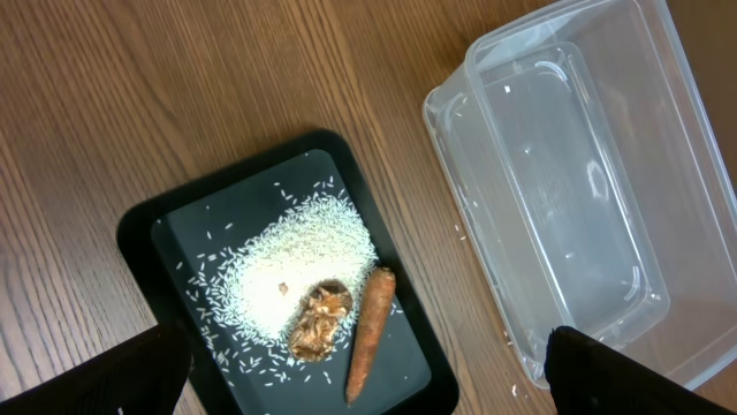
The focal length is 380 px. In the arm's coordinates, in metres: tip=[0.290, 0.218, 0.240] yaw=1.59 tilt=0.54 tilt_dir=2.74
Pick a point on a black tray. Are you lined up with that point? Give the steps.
Black tray: at (234, 196)
Spot straight below the gripper: (303, 253)
Gap right in the image ≈ -0.059 m
Gap up in the image ≈ 0.049 m
Image right, in the arm's axes = (cos(yaw), sin(yaw)) = (cos(1.59), sin(1.59)) = (-0.019, 1.000)
Image up, in the arm's axes = (-sin(yaw), cos(yaw)) = (-1.000, -0.019)
Move = gap right × image right + gap up × image up = -0.059 × (-0.019, 1.000) + 0.049 × (-1.000, -0.019) = (-0.048, -0.060) m
Target = tip + move = (0.290, 0.218) + (-0.048, -0.060) = (0.242, 0.158) m
Length of the move = √((-0.048)² + (-0.060)²) = 0.077 m
Lined up (within 0.02 m)? 0.077 ≥ 0.02, so no
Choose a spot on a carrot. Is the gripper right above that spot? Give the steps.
Carrot: at (382, 281)
Spot straight below the gripper: (303, 253)
Gap right in the image ≈ 0.067 m
Gap up in the image ≈ -0.022 m
Image right, in the arm's axes = (cos(yaw), sin(yaw)) = (cos(1.59), sin(1.59)) = (-0.019, 1.000)
Image up, in the arm's axes = (-sin(yaw), cos(yaw)) = (-1.000, -0.019)
Move = gap right × image right + gap up × image up = 0.067 × (-0.019, 1.000) + (-0.022) × (-1.000, -0.019) = (0.021, 0.067) m
Target = tip + move = (0.290, 0.218) + (0.021, 0.067) = (0.311, 0.285) m
Length of the move = √(0.021² + 0.067²) = 0.070 m
Lined up (within 0.02 m)? 0.070 ≥ 0.02, so no
